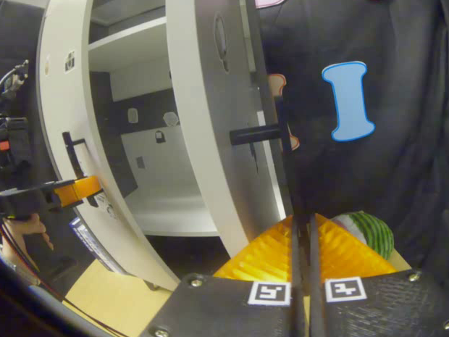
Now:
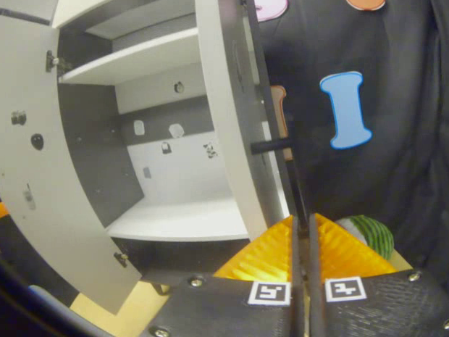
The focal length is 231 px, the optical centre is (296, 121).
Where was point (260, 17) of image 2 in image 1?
[260, 3]
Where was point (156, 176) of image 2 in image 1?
[149, 166]
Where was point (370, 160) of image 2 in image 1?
[372, 154]
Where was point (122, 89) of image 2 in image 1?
[116, 76]
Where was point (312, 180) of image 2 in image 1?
[311, 173]
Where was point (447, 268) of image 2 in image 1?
[446, 268]
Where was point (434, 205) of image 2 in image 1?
[435, 202]
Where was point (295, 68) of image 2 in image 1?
[296, 56]
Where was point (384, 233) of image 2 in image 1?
[384, 231]
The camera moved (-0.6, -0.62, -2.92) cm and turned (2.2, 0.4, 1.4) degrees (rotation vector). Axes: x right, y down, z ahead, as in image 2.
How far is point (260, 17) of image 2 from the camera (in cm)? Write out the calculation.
In image 1: (260, 3)
Lens distortion: too large to triangulate
Depth by eye ≈ 75.1 cm
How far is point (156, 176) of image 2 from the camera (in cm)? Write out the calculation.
In image 1: (149, 166)
Lens distortion: too large to triangulate
Depth by eye ≈ 57.9 cm
